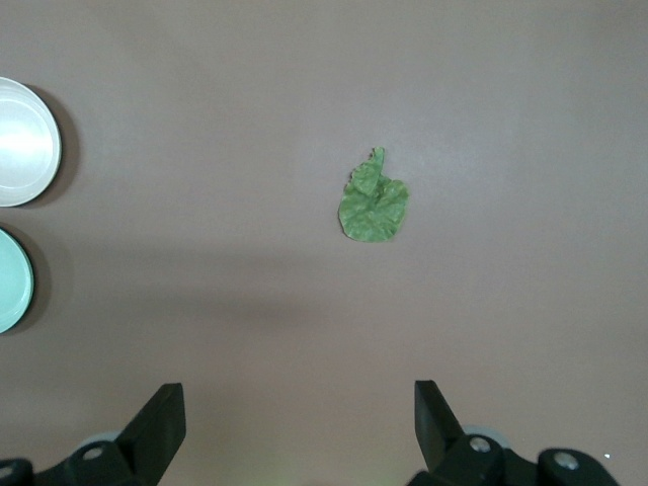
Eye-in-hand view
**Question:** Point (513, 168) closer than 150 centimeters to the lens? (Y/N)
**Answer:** Y

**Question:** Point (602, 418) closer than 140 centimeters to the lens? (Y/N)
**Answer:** Y

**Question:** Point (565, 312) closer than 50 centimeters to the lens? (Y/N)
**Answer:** N

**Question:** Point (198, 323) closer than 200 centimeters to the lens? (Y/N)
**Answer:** Y

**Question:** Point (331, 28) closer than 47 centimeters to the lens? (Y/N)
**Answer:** N

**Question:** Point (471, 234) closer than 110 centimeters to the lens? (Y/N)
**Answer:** Y

